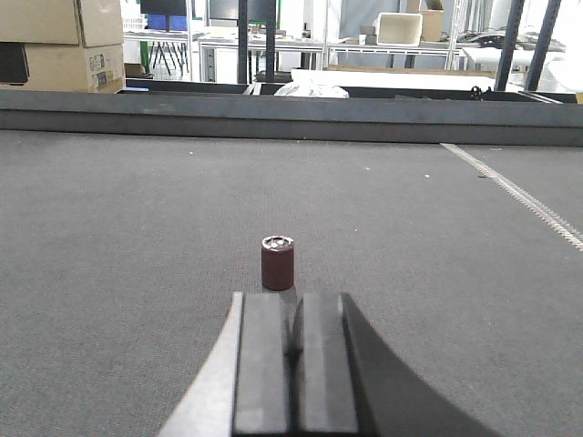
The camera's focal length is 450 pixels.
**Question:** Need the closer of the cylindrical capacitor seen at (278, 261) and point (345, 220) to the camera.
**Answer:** The cylindrical capacitor seen at (278, 261)

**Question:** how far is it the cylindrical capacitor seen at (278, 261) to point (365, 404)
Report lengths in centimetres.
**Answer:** 33.0 centimetres

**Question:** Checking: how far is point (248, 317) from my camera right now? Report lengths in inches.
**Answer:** 3.9 inches

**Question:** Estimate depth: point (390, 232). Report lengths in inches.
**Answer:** 20.9 inches

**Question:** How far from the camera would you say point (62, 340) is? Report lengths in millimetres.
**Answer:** 343 millimetres

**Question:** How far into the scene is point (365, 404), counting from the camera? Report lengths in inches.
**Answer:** 2.9 inches

